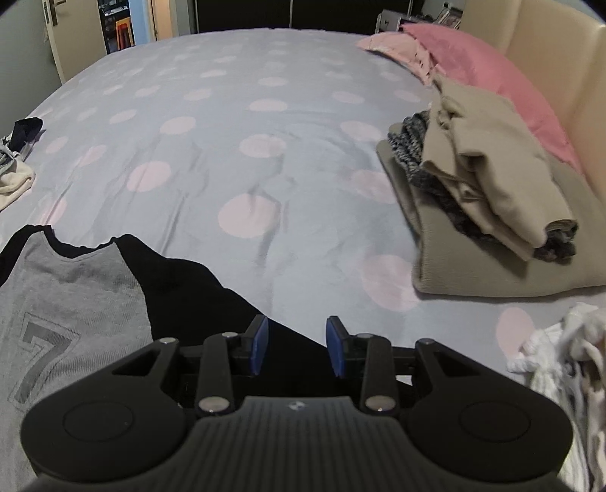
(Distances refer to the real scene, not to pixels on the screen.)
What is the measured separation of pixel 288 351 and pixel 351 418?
18.0cm

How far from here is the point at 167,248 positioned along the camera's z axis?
293mm

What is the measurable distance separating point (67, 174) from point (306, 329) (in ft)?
1.615

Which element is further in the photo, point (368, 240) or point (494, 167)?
point (368, 240)

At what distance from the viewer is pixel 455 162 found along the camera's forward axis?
0.239 metres

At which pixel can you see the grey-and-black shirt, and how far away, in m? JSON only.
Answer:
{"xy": [68, 303], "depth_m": 0.232}

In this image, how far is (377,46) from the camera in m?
0.793

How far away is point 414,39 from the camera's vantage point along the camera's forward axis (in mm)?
717

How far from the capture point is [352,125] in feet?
1.526

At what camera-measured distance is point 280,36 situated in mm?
919

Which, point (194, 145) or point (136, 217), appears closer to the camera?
point (136, 217)

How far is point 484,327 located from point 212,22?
2.551 meters

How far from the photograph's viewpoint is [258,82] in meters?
0.575

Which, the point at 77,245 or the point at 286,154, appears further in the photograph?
the point at 286,154

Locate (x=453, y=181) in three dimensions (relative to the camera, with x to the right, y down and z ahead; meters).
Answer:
(0.155, -0.073, 0.243)

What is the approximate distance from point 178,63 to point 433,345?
100.1cm

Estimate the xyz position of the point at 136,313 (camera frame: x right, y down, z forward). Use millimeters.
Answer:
(-156, 57, 235)

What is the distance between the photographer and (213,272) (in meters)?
0.280
